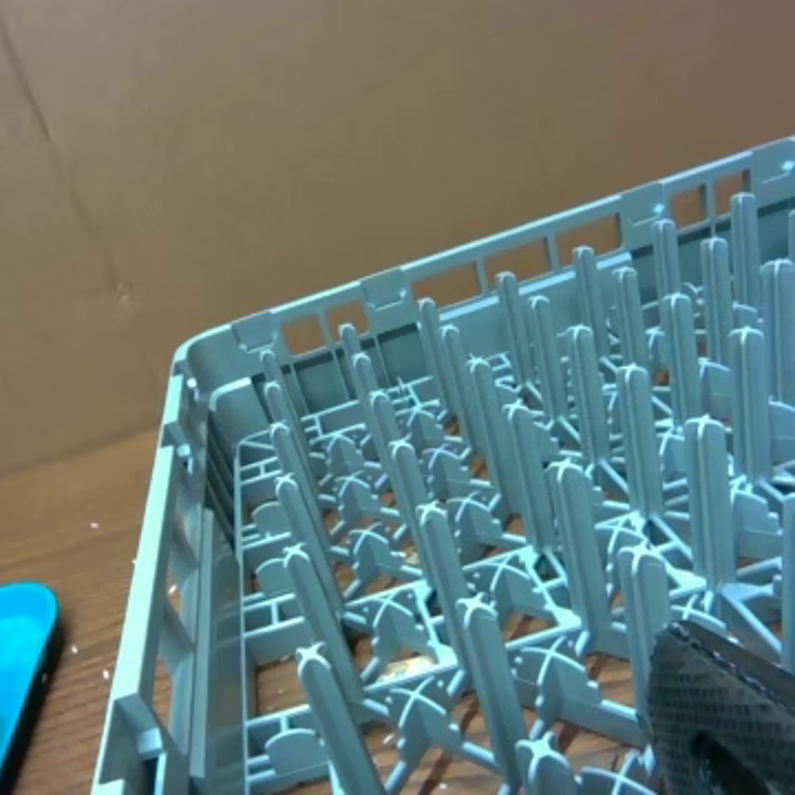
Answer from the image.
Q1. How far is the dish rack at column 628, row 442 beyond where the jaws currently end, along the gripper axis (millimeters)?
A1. Around 217 millimeters forward.

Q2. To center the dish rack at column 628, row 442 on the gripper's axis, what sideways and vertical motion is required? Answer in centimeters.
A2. Shift 14.6 centimeters to the right and 8.4 centimeters down.

